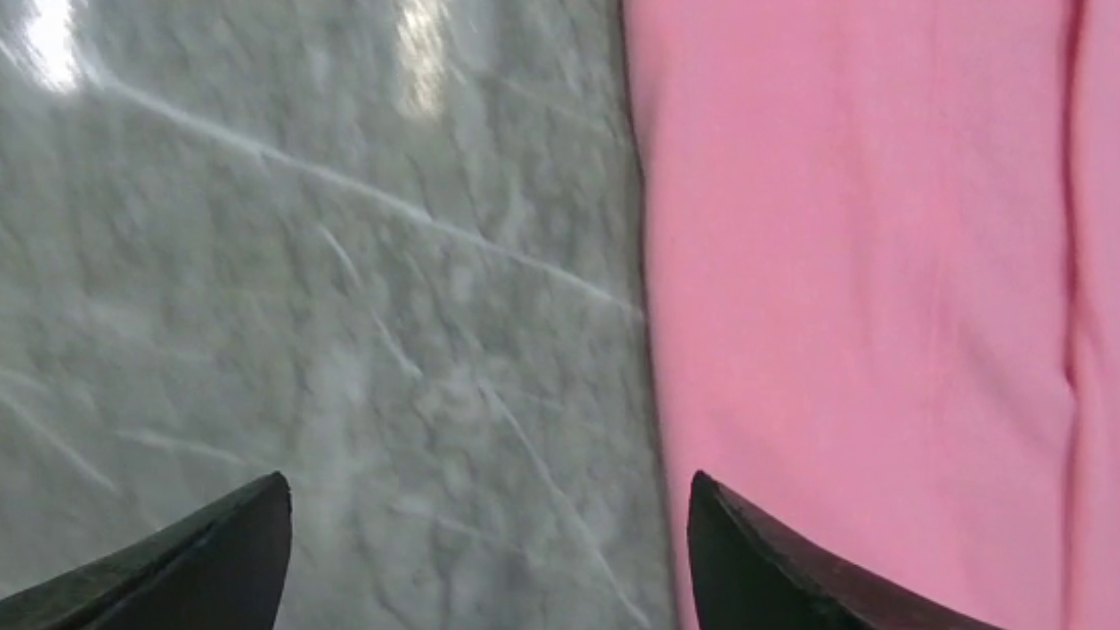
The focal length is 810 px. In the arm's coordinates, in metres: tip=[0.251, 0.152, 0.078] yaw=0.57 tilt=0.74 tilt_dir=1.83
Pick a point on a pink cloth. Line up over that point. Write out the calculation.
Pink cloth: pixel (894, 105)
Spot straight below the gripper: (425, 420)
Error right in the image ≈ 0.138 m
Error up in the image ≈ 0.088 m
Image right, in the arm's axes = (cos(yaw), sin(yaw)) = (cos(0.57), sin(0.57)) = (0.842, 0.540)
Image up, in the arm's axes = (-sin(yaw), cos(yaw)) = (-0.540, 0.842)
Move = error right × image right + error up × image up = 0.138 × (0.842, 0.540) + 0.088 × (-0.540, 0.842) = (0.069, 0.149) m
Goal = tip + move = (0.251, 0.152) + (0.069, 0.149) = (0.320, 0.301) m
Length of the move = √(0.069² + 0.149²) = 0.164 m
Lined up before the move (within 0.02 m)? 0.164 ≥ 0.02, so no
